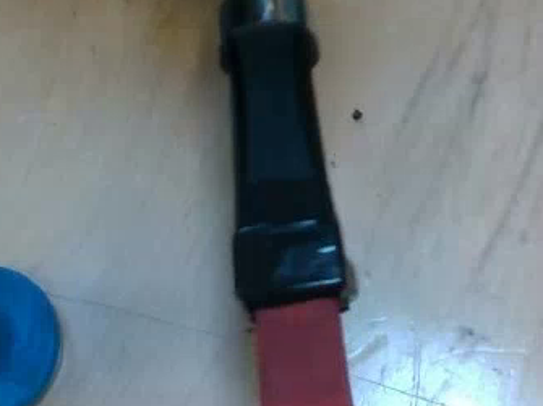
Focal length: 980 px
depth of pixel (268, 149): 23 cm
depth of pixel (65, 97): 35 cm
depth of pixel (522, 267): 32 cm
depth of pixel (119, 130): 34 cm
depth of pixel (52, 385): 31 cm
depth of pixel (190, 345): 31 cm
